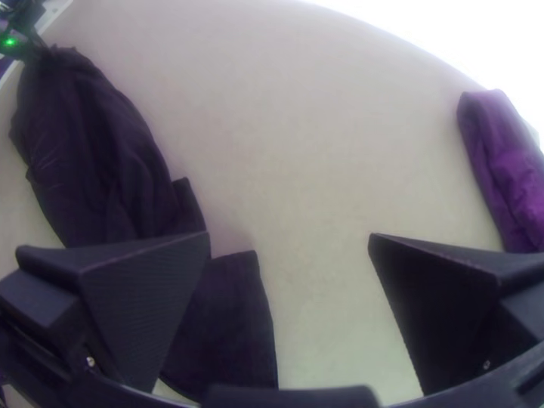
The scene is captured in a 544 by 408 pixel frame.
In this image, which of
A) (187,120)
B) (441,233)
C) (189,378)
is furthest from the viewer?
(187,120)

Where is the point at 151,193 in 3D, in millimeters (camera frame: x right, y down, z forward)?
(-135, -9, 270)

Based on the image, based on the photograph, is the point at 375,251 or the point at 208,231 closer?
the point at 375,251

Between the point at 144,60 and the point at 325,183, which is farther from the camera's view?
the point at 144,60

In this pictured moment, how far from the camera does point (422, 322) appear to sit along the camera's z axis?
0.07m

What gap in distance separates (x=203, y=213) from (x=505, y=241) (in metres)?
0.38

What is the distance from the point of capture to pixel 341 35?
327 millimetres

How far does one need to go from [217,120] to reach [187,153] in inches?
2.07

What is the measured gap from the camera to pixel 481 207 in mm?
263

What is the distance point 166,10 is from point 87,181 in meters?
0.34

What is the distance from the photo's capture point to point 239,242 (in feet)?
0.86

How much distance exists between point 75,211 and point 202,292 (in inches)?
7.65

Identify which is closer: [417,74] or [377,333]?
[377,333]

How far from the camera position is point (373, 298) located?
246 millimetres

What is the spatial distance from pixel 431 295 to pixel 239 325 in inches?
8.23

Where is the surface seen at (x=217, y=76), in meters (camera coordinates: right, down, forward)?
(-0.076, -0.166, 0.310)

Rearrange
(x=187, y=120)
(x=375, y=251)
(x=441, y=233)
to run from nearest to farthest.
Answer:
(x=375, y=251)
(x=441, y=233)
(x=187, y=120)

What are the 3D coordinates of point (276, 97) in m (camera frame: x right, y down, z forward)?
(0.004, -0.130, 0.301)

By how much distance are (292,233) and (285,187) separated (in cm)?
5.0

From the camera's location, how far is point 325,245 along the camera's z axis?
10.25 inches

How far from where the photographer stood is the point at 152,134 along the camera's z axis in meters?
0.29

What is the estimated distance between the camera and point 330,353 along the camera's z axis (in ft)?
0.77

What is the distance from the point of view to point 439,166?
0.28 meters
